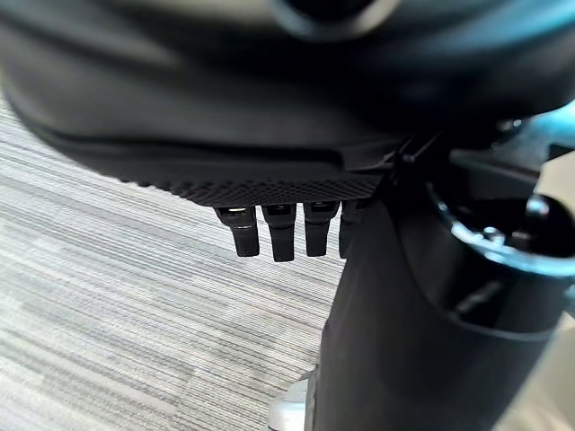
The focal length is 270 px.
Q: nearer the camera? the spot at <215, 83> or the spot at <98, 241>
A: The nearer one is the spot at <215, 83>.
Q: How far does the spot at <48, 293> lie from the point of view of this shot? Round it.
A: 0.66 meters from the camera.
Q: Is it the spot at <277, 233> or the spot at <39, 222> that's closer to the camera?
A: The spot at <277, 233> is closer.
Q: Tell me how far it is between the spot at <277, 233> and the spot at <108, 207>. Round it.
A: I get 0.78 meters.
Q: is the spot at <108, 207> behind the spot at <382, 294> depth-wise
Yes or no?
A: Yes
